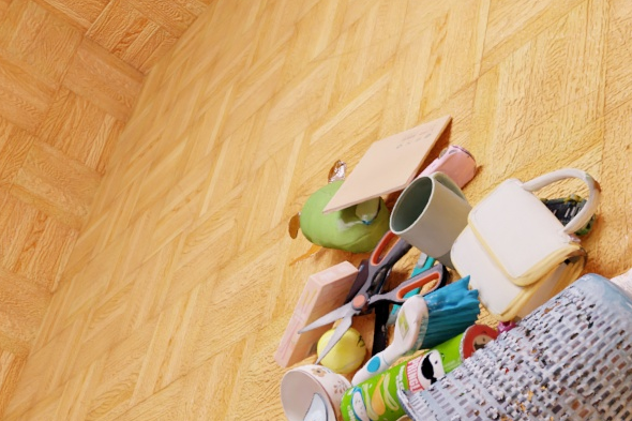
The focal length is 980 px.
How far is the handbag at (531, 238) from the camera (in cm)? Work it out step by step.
Opposite edges: (469, 284), (598, 184)
Physical size parallel to the image plane ≈ 17.6 cm
Size in pixels = √((598 − 469)² + (284 − 184)²) = 163 px
Distance = focal length × physical size ÷ size in pixels = 980 × 17.6 ÷ 163 = 105.8 cm
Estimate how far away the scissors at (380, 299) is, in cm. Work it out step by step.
Opposite edges: (413, 247), (316, 355)
Physical size parallel to the image plane ≈ 19.2 cm
Size in pixels = √((413 − 316)² + (355 − 247)²) = 145 px
Distance = focal length × physical size ÷ size in pixels = 980 × 19.2 ÷ 145 = 129.8 cm
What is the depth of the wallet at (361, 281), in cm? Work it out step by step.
Opposite edges: (380, 266), (362, 314)
Physical size parallel to the image plane ≈ 7.2 cm
Size in pixels = √((380 − 362)² + (314 − 266)²) = 51 px
Distance = focal length × physical size ÷ size in pixels = 980 × 7.2 ÷ 51 = 138.4 cm
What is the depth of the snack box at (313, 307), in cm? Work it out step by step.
Opposite edges: (338, 263), (290, 366)
Physical size parallel to the image plane ≈ 15.9 cm
Size in pixels = √((338 − 290)² + (366 − 263)²) = 114 px
Distance = focal length × physical size ÷ size in pixels = 980 × 15.9 ÷ 114 = 136.7 cm
